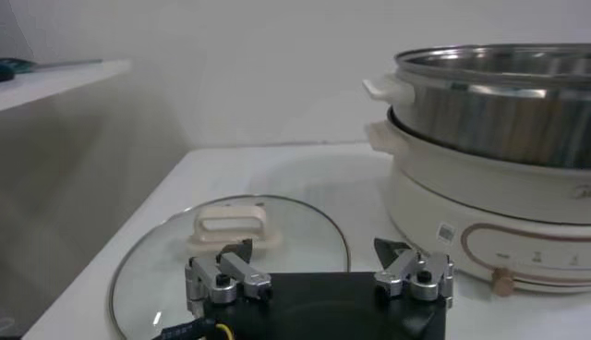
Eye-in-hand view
Tell me how far into the scene the spot at [312, 286] sits, measured from the camera.
6.2 inches
Tell which is farther away: the cover at [164, 274] or the steamer at [499, 129].
the cover
What is the depth value of the spot at [54, 168]?
30.1 inches
Estimate the camera's range to the spot at [453, 117].
10.9 inches
What is the distance between the camera and the spot at [299, 102]?
26.8 inches
